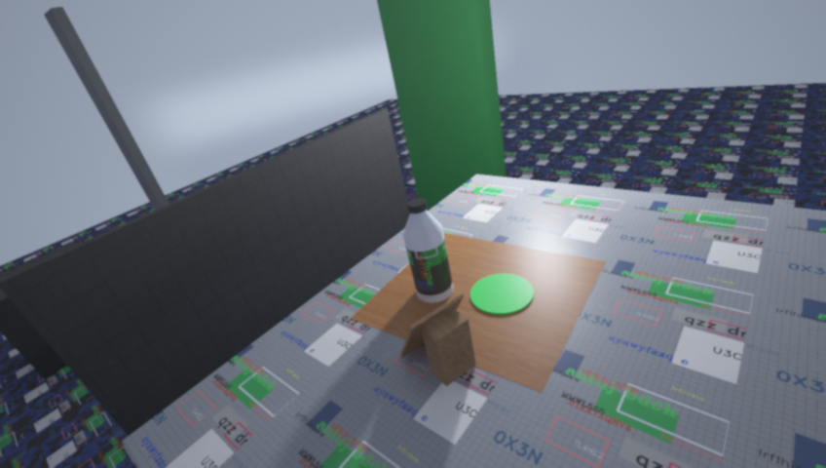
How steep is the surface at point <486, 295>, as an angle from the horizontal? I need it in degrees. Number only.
0

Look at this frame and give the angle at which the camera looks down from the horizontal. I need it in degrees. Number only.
29

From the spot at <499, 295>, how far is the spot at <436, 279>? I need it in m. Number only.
0.106

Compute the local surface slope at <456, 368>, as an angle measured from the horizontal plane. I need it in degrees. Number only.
90

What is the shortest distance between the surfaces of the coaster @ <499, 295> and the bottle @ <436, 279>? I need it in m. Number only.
0.033

